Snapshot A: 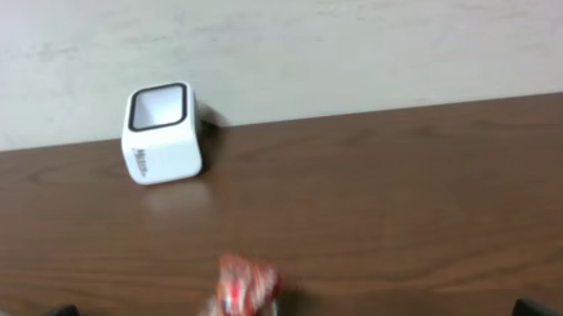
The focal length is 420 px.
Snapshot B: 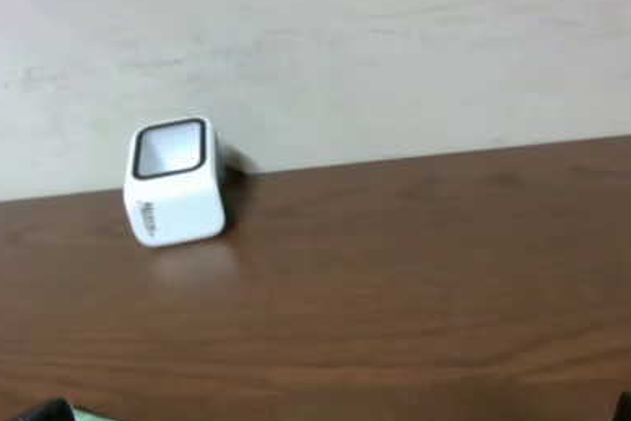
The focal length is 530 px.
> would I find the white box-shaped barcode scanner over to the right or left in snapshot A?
left
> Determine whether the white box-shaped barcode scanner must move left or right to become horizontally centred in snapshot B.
right
